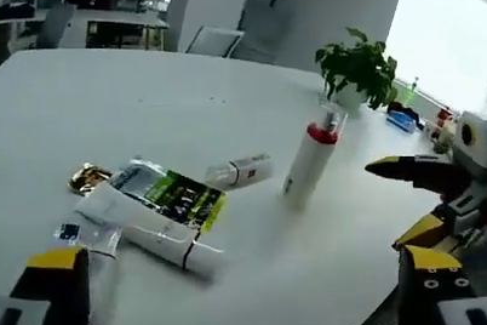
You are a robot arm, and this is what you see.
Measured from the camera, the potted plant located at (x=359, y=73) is 36.1 inches away.
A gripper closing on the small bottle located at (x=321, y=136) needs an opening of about 1.7 inches.
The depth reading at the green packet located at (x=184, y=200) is 13.2 inches.
